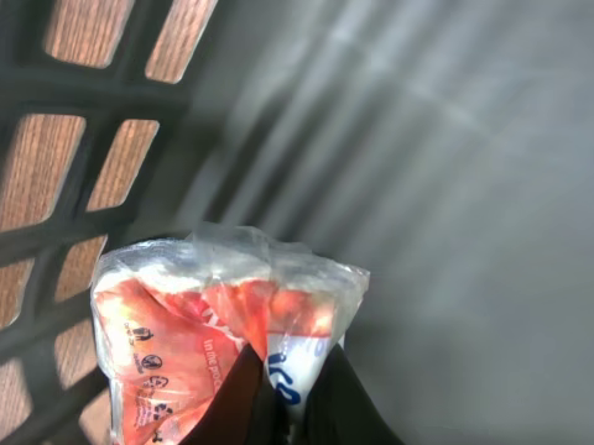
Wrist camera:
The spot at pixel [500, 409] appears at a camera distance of 115 millimetres.
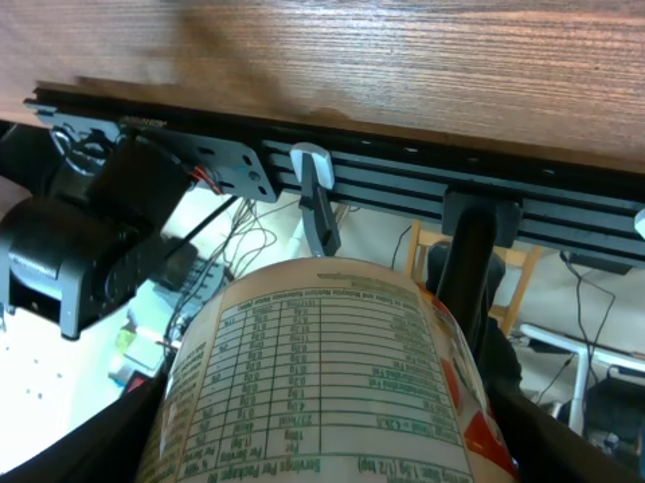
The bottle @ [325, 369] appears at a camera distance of 70 millimetres.
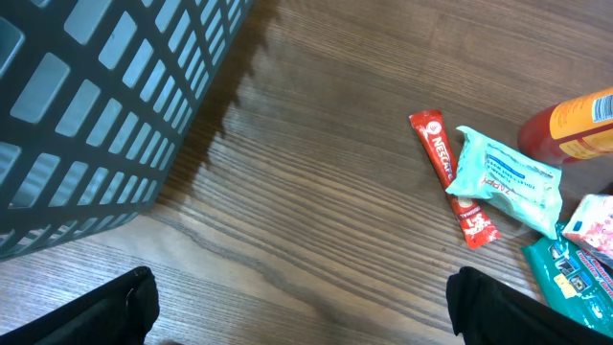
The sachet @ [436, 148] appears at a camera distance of 326 millimetres.
